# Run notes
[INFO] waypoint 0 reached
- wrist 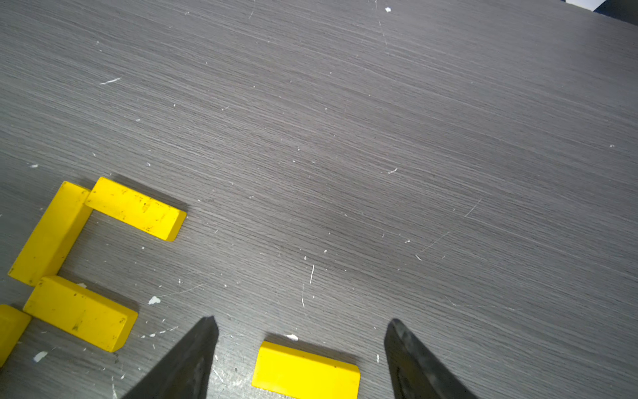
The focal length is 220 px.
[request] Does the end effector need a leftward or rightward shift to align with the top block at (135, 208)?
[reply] To line up with the top block at (135, 208), the gripper must shift left.
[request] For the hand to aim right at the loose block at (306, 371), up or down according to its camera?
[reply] The gripper, to aim squarely at the loose block at (306, 371), must move in the image down.
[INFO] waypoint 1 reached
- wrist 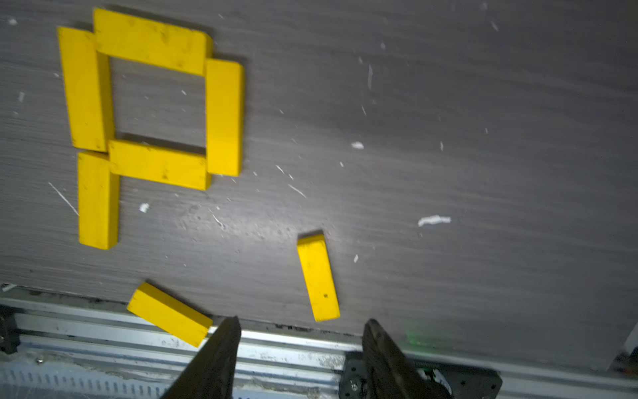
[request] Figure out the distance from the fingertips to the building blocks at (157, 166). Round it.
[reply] Measured from the fingertips, the building blocks at (157, 166) is 20 cm away.
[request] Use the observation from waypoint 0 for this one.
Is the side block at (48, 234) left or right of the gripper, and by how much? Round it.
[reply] Centering the tool tip on the side block at (48, 234) calls for a sideways translation of 25 cm to the left.
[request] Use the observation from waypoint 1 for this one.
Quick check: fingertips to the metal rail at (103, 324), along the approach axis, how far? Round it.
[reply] Measured along the approach axis, the fingertips are short of the metal rail at (103, 324) by 12 cm.
